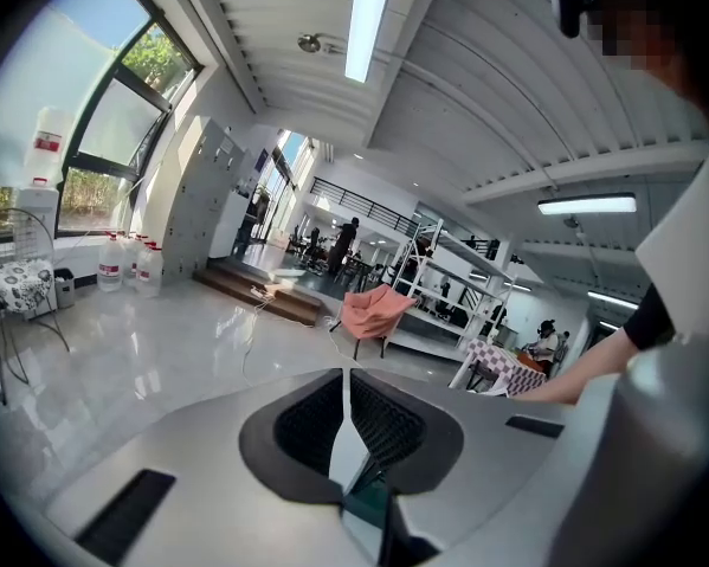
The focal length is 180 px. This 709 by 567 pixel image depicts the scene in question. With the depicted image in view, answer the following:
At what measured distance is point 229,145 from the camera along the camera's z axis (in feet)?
4.867

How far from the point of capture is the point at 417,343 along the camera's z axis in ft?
8.935

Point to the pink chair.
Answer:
(376, 311)

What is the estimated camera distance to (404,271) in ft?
9.592

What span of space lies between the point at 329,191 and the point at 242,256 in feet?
10.070

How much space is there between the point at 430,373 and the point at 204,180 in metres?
3.658

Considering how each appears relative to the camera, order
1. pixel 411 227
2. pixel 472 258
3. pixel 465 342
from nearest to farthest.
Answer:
pixel 472 258, pixel 465 342, pixel 411 227

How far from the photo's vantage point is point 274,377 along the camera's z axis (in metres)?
1.210

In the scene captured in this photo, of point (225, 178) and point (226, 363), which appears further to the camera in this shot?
point (225, 178)

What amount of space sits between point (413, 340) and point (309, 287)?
1933mm

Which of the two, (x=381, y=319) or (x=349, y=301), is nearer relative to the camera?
(x=381, y=319)

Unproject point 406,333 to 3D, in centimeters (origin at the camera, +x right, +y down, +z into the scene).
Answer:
(90.7, 86.6, 299.3)

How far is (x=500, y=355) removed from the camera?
139.6 centimetres

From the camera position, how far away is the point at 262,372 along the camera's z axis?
119.2cm

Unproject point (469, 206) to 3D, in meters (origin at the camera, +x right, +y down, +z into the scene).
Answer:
(2.098, -1.392, 2.803)

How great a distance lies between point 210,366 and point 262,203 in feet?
12.417

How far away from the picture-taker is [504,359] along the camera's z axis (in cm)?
133.1

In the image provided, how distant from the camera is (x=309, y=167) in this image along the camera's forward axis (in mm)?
4404
